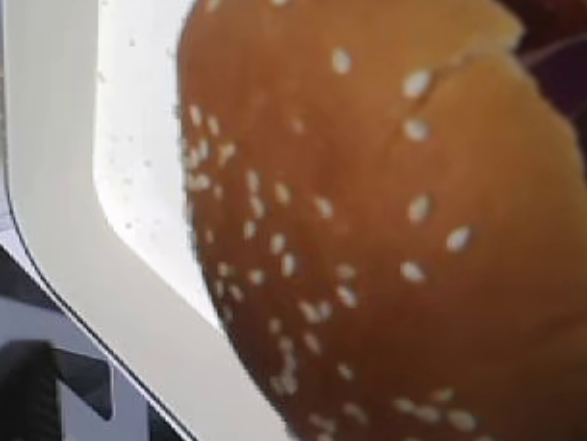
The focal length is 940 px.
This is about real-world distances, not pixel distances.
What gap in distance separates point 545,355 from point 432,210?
0.059ft

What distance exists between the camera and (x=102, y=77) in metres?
0.268

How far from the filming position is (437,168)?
8.8 centimetres

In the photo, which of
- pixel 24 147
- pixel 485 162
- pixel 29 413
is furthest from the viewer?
pixel 24 147

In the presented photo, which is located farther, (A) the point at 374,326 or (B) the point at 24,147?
(B) the point at 24,147

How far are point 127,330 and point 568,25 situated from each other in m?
0.188

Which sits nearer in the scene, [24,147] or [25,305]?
[24,147]

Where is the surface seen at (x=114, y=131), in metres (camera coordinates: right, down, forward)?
(-0.052, -0.026, 0.276)

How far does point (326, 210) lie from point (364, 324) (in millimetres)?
12

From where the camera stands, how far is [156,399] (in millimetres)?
268

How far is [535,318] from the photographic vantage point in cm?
9.0

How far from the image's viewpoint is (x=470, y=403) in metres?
0.094

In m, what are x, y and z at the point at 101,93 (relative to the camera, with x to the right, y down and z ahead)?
(-0.056, -0.037, 0.272)

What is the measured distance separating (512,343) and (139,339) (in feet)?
0.657

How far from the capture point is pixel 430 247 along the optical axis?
0.090 meters

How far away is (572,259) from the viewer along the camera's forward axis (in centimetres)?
8.9

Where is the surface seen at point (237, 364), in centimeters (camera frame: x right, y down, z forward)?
(-1.6, 4.1, 27.2)

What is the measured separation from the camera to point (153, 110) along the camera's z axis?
256mm

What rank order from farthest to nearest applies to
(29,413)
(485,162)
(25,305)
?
(25,305)
(29,413)
(485,162)

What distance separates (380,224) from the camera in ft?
0.301

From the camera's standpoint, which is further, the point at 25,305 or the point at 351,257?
the point at 25,305

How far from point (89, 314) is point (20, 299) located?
0.629ft
